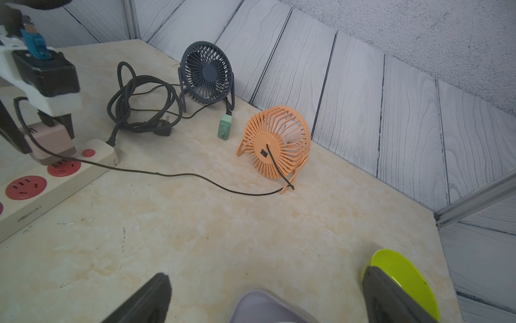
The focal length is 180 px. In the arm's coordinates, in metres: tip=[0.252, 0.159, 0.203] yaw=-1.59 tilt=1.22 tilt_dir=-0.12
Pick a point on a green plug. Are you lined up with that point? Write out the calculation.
Green plug: pixel (224, 126)
Going straight down, the gripper lands at: (220, 321)
Error right in the image ≈ -0.042 m (measured parallel to the ground, though from here the point appears right of the landing spot)
Error up in the image ≈ 0.328 m
Image right, in the arm's axes = (cos(yaw), sin(yaw)) = (cos(-1.59), sin(-1.59)) = (-0.019, -1.000)
Image up, in the arm's axes = (-sin(yaw), cos(yaw)) = (1.000, -0.019)
Move = error right × image right + error up × image up = -0.042 × (-0.019, -1.000) + 0.328 × (1.000, -0.019) = (0.329, 0.036) m
Goal = tip + move = (0.252, 0.159) + (0.329, 0.036) = (0.581, 0.195) m
Distance to move = √(0.329² + 0.036²) = 0.331 m
Lined up (within 0.02 m)? 0.331 ≥ 0.02, so no
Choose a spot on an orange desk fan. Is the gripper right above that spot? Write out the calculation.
Orange desk fan: pixel (276, 132)
Going straight down, the gripper lands at: (220, 321)
Error right in the image ≈ 0.055 m
Error up in the image ≈ 0.250 m
Image right, in the arm's axes = (cos(yaw), sin(yaw)) = (cos(-1.59), sin(-1.59)) = (-0.019, -1.000)
Image up, in the arm's axes = (-sin(yaw), cos(yaw)) = (1.000, -0.019)
Move = error right × image right + error up × image up = 0.055 × (-0.019, -1.000) + 0.250 × (1.000, -0.019) = (0.249, -0.060) m
Goal = tip + move = (0.252, 0.159) + (0.249, -0.060) = (0.501, 0.099) m
Distance to move = √(0.249² + (-0.060)²) = 0.256 m
Lined up (within 0.02 m)? 0.256 ≥ 0.02, so no
